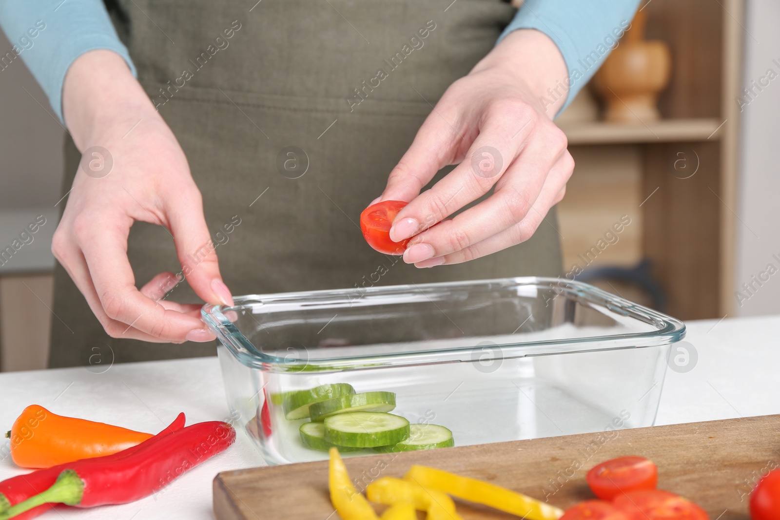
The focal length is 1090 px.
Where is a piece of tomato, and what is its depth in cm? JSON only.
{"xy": [622, 476], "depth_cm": 45.9}
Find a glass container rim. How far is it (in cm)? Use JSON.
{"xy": [447, 354], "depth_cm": 50.2}
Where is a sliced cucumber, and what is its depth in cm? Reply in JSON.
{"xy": [353, 405], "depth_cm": 51.8}
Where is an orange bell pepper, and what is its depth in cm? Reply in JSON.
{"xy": [65, 439], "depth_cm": 52.6}
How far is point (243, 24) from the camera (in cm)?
77.3
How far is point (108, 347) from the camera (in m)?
0.78
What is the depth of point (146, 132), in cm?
60.5
